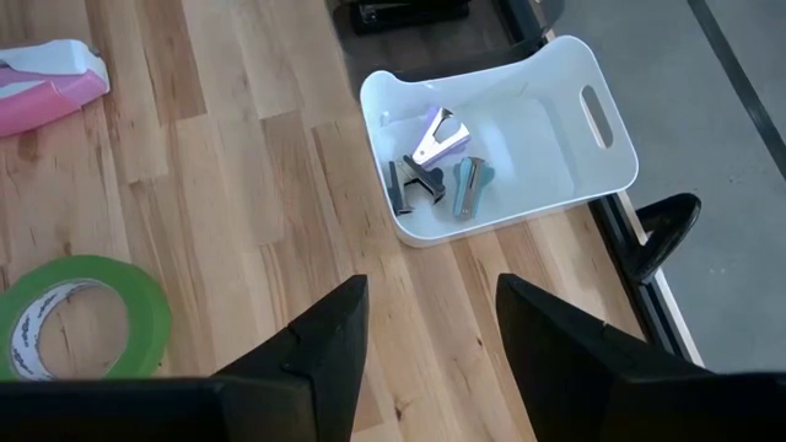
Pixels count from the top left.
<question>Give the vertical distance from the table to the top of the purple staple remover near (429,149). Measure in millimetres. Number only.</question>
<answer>25</answer>
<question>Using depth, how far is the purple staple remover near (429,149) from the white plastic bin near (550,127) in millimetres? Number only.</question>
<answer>127</answer>
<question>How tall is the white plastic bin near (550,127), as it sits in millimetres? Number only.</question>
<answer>75</answer>
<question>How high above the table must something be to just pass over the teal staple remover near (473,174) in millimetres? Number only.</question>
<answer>32</answer>
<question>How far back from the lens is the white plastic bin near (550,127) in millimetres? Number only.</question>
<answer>388</answer>
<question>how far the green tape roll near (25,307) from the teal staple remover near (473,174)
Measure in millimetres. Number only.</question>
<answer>369</answer>
